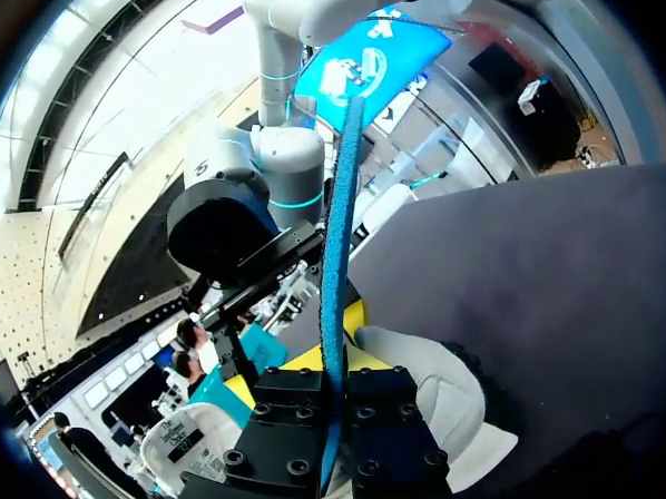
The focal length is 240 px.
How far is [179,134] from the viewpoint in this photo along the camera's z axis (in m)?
4.321

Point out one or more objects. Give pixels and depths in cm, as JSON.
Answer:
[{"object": "insole", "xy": [339, 226], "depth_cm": 7.9}]

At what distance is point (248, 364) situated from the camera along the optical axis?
166mm

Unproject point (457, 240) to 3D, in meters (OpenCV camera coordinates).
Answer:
(0.205, -0.017, 0.352)

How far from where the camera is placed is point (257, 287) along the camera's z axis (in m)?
0.186

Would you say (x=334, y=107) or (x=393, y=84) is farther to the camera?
(x=334, y=107)

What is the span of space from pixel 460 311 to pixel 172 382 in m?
6.144

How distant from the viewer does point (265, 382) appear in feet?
0.233

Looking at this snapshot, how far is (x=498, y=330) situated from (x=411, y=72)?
155.2cm

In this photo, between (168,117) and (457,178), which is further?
(168,117)

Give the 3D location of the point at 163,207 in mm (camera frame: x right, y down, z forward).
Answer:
(-4456, -1121, 4950)

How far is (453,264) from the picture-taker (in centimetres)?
31.1

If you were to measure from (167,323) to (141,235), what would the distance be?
273.9 cm

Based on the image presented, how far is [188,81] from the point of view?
3416mm

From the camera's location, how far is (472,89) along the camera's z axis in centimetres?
110.5

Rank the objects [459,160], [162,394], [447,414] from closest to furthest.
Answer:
[447,414], [459,160], [162,394]

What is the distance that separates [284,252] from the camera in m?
0.179

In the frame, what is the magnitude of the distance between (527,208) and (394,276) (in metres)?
0.290
